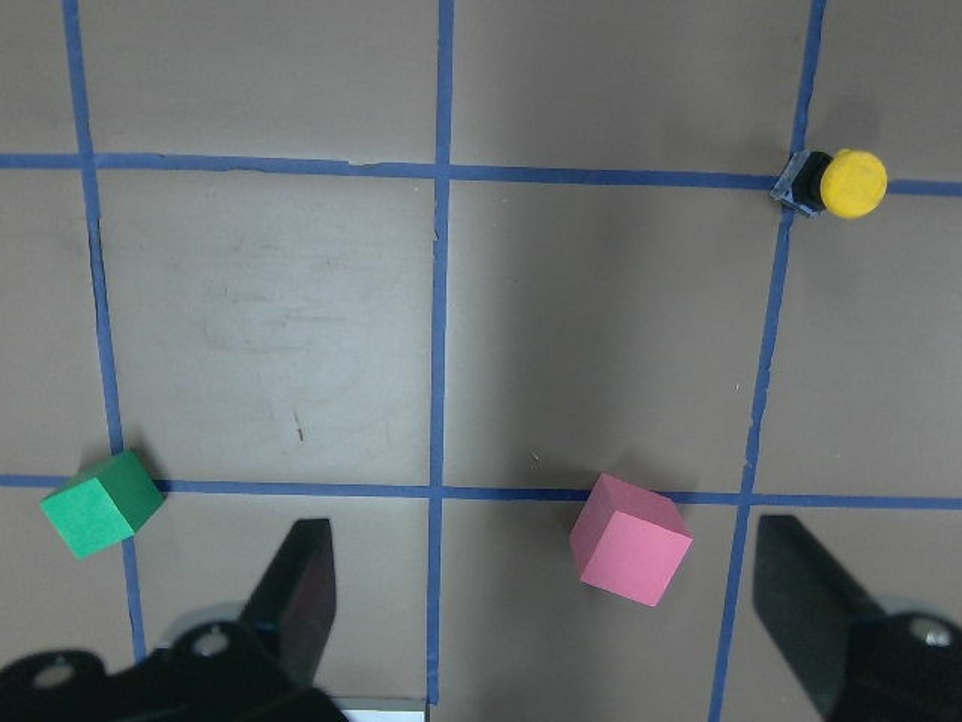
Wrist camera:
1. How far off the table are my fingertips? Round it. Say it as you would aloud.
Thirty-five centimetres.
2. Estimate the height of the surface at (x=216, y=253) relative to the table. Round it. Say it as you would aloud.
Zero centimetres.
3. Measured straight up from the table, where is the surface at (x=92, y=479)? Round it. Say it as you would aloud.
Five centimetres.
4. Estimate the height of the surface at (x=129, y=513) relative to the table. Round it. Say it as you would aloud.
Four centimetres.
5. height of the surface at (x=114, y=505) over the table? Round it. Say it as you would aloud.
Five centimetres.
